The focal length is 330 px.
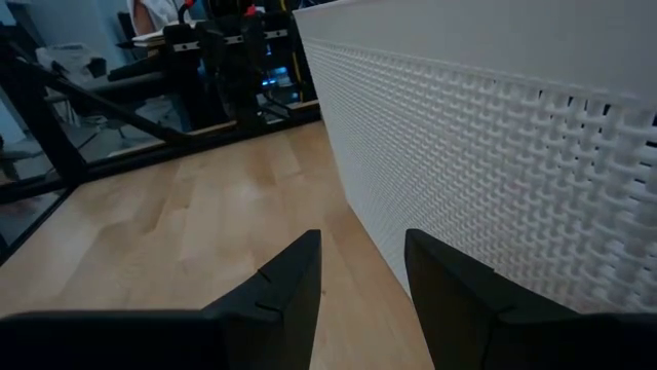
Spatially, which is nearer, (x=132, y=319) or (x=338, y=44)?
(x=132, y=319)

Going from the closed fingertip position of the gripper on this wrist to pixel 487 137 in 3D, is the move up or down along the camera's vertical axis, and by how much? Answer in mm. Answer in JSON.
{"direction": "up", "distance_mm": 34}

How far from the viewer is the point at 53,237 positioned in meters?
0.481

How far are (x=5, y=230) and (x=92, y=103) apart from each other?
27.6cm

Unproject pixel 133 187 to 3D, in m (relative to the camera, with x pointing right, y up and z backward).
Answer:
(-0.356, -0.001, -0.596)

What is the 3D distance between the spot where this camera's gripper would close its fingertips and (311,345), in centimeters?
3.6

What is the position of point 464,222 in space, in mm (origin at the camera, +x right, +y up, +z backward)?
(52, -14, -131)

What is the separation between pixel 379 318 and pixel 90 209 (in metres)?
0.529

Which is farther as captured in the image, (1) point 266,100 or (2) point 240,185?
(1) point 266,100

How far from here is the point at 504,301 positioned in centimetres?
6.2

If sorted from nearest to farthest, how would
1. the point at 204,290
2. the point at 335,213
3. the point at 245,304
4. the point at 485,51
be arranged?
the point at 245,304, the point at 485,51, the point at 204,290, the point at 335,213

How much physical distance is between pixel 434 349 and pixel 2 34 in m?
0.769

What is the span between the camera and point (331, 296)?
0.289 metres

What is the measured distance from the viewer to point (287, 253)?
3.38 inches

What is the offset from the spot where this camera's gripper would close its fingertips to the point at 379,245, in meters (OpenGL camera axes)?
(0.033, -0.035, -0.198)

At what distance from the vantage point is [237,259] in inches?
14.08

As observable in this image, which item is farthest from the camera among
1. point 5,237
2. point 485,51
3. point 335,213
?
point 5,237

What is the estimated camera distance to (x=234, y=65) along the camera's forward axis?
0.634 meters

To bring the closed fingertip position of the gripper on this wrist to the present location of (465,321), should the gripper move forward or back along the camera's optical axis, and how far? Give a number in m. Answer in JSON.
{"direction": "back", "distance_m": 0.042}

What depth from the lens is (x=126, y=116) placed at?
674 mm

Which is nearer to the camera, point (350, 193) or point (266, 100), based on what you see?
point (350, 193)

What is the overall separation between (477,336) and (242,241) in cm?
35.2

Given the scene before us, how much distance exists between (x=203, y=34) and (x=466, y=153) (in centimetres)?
47.6

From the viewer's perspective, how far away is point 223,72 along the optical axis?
0.632 m

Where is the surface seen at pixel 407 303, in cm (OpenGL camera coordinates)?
(6.1, -9.4, -26.8)

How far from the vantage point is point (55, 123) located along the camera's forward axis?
0.615 m

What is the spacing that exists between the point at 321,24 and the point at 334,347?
0.230m
